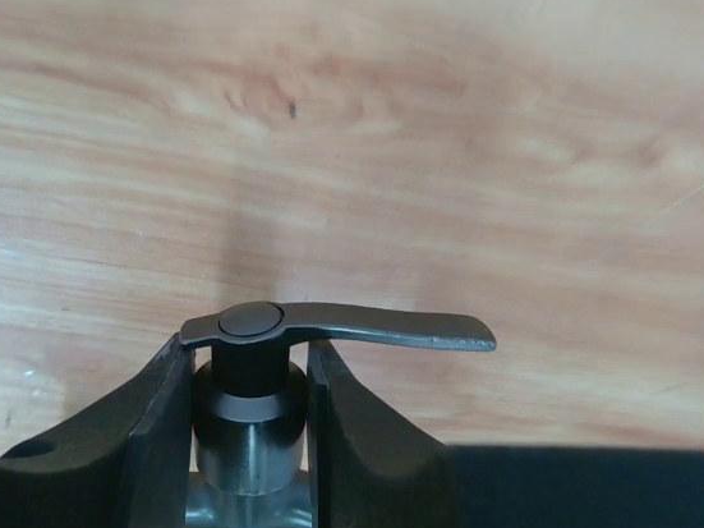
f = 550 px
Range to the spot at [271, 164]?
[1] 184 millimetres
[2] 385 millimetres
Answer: [1] 184 millimetres
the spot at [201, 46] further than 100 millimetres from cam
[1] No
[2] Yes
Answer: [2] Yes
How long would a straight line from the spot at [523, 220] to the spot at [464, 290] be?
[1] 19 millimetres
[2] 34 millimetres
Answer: [2] 34 millimetres
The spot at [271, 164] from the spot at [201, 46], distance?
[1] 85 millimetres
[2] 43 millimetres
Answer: [2] 43 millimetres
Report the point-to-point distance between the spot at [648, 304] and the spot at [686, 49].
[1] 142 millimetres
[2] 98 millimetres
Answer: [2] 98 millimetres
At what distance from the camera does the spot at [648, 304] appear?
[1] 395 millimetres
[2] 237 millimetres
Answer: [2] 237 millimetres
